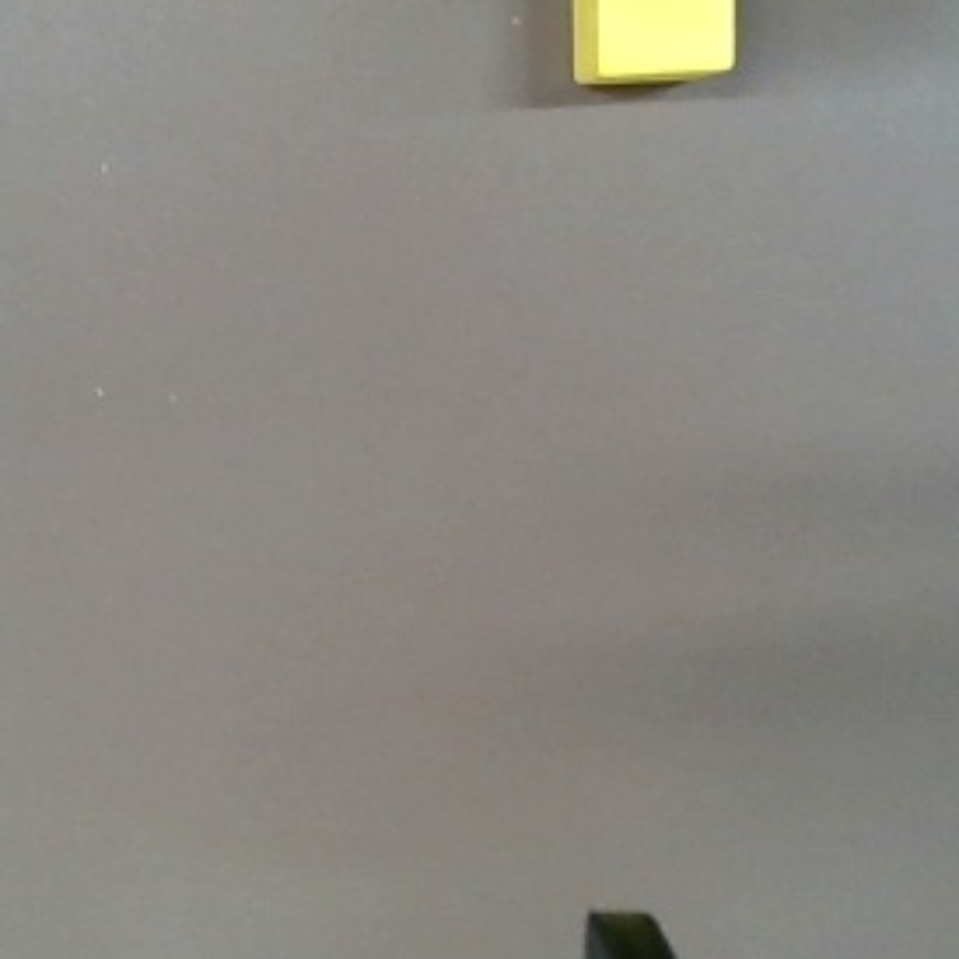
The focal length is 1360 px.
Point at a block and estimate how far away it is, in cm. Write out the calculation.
Location: (656, 5)
Endpoints: (572, 8), (736, 8)
Span in pixels = 736 - 572 = 164 px
True span ≈ 5.9 cm
Distance = focal length × true span / span in pixels = 1360 × 5.9 / 164 = 48.9 cm
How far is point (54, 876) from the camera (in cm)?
61.2
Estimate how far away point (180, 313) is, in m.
0.560
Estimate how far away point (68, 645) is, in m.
0.590
